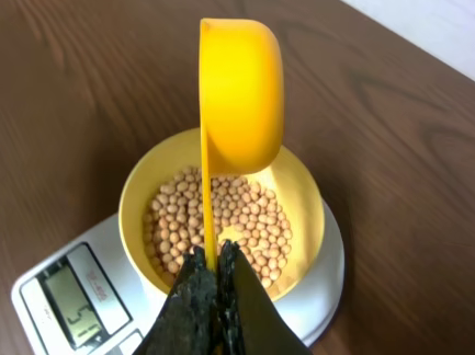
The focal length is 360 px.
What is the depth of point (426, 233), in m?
0.288
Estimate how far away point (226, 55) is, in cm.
12.0
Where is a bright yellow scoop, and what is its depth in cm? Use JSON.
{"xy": [241, 77], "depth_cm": 11.8}
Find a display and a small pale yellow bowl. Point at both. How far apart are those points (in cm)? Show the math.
Display: pixel (78, 315), depth ≈ 23.5 cm
Small pale yellow bowl: pixel (285, 178), depth ≈ 22.8 cm
Offset across the image ≈ 16.4 cm
Depth offset = 23.5 − 22.8 = 0.7 cm
Distance = √(offset across the image² + depth offset²) = √(16.4² + 0.7²) = 16.4 cm
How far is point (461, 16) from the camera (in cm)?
36.6
